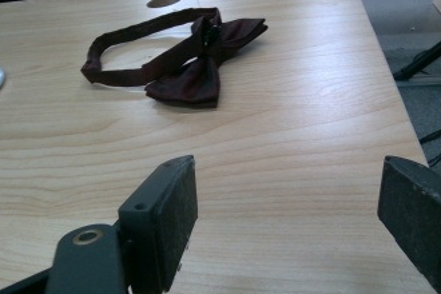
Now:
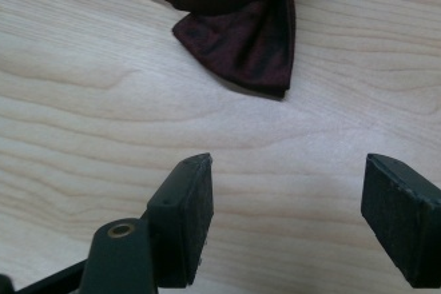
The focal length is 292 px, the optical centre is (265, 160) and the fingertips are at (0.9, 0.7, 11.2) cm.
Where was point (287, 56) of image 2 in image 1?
[214, 82]
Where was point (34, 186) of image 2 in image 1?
[29, 192]
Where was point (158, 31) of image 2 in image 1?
[138, 100]
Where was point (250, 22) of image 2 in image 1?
[192, 74]
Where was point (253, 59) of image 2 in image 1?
[193, 89]
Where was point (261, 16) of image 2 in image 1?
[198, 71]
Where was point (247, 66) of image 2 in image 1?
[190, 92]
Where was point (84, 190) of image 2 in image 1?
[69, 185]
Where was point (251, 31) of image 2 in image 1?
[192, 78]
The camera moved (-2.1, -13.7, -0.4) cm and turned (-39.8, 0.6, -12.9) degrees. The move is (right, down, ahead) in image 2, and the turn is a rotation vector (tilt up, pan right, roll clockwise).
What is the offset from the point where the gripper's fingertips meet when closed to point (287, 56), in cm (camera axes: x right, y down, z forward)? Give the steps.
Match in image 1: (214, 82)
Lens distortion: small
With the camera's turn undone = (214, 82) rotated by (39.8, -0.6, 12.9) degrees = (240, -274)
Disparity in y = -274 - 56 = -330 px
Pixels from centre = -274 - 160 = -434 px
Depth = (focal length × move down - pixels from centre × move ahead) / disparity = (292 × (-13.7) - (-434) × (-0.4)) / (-330) = (-4000.4 - 173.6) / (-330) = -4174 / (-330) = 12.6 cm
Right of the camera = (x - centre x) × depth / focal length = (287 - 265) × 12.6 / 292 = 0.9 cm
Down from the camera = (y - centre y) × depth / focal length = (56 - 160) × 12.6 / 292 = -4.5 cm
Offset = (right, down, depth) - fingertips = (0.9, -4.5, 12.6) - (0.9, 0.7, 11.2) = (0.0, -5.2, 1.4) cm
Would closing now pinch that exact spot? no
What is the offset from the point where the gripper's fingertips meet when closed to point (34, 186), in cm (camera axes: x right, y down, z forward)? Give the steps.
Match in image 1: (29, 192)
Lens distortion: small
With the camera's turn undone = (29, 192) rotated by (39.8, -0.6, 12.9) degrees = (-18, -112)
Disparity in y = -112 - 186 = -298 px
Pixels from centre = -112 - 160 = -272 px
Depth = (focal length × move down - pixels from centre × move ahead) / disparity = (292 × (-13.7) - (-272) × (-0.4)) / (-298) = (-4000.4 - 108.8) / (-298) = -4109.2 / (-298) = 13.8 cm
Right of the camera ≈ -11.1 cm
Down from the camera ≈ 1.3 cm
Offset = (right, down, depth) - fingertips = (-11.1, 1.3, 13.8) - (0.9, 0.7, 11.2) = (-12.0, 0.6, 2.6) cm
Would closing now pinch that exact spot? no
